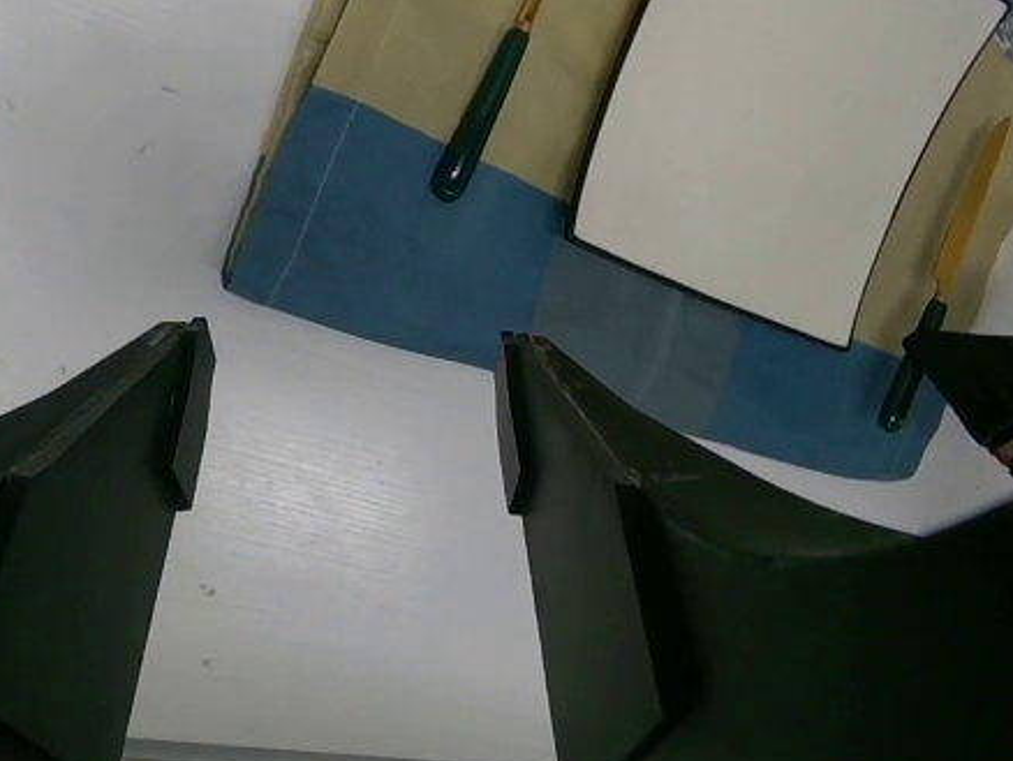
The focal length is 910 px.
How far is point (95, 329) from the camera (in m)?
0.38
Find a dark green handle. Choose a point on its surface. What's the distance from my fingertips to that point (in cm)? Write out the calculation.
Where the fingertips would meet: pixel (346, 348), depth ≈ 14.9 cm
Dark green handle: pixel (463, 151), depth ≈ 40.9 cm
Forward = object depth - fingertip depth = 40.9 - 14.9 = 26.0 cm
Right of the fingertips ≈ 4.2 cm
Down from the fingertips ≈ -5.9 cm
Total distance = sqrt(forward^2 + right^2 + down^2) = sqrt(26.0^2 + 4.2^2 + (-5.9)^2) = 27.0 cm
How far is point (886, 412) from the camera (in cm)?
55.0
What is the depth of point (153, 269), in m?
0.38
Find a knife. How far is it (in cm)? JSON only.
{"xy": [967, 213], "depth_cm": 54.0}
